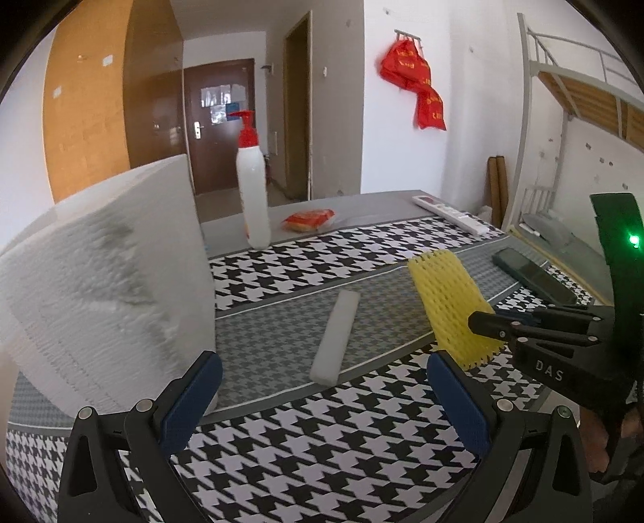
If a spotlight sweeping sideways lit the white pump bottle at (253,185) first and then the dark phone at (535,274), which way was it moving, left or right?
Right
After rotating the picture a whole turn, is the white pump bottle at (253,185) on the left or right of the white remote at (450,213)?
Left
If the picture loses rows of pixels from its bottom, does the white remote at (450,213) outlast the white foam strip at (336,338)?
Yes
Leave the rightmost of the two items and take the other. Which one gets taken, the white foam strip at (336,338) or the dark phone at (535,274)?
The white foam strip
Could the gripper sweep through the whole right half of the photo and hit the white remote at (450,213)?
Yes
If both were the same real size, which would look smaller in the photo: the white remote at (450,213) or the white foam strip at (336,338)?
The white remote
